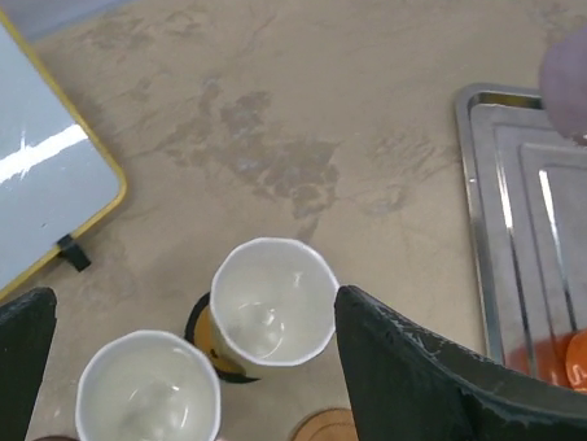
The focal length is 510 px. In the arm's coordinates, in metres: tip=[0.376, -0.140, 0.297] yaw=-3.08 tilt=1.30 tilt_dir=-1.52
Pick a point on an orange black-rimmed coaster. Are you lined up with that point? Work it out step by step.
Orange black-rimmed coaster: at (198, 326)
Going straight down, the gripper lands at: (193, 400)
Offset right in the image ≈ 0.003 m
Offset up in the image ≈ 0.061 m
Image right, in the arm's axes = (cos(yaw), sin(yaw)) = (cos(-3.08), sin(-3.08)) = (-0.998, -0.062)
Image up, in the arm's axes = (-sin(yaw), cos(yaw)) = (0.062, -0.998)
Move = offset right × image right + offset up × image up = 0.003 × (-0.998, -0.062) + 0.061 × (0.062, -0.998) = (0.001, -0.061) m
New position = tip + move = (0.376, -0.140) + (0.001, -0.061) = (0.377, -0.201) m
Length of the move = √(0.001² + (-0.061)²) = 0.061 m
Lined up (within 0.02 m)? 0.061 ≥ 0.02, so no
